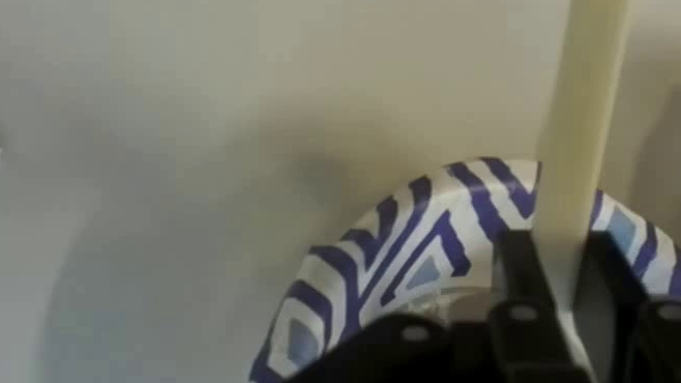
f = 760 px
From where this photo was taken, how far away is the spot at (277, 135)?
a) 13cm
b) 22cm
b) 22cm
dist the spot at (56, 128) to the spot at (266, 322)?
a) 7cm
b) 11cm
a) 7cm
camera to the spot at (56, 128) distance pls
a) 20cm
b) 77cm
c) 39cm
a) 20cm
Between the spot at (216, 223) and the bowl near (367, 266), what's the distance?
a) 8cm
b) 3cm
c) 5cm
c) 5cm
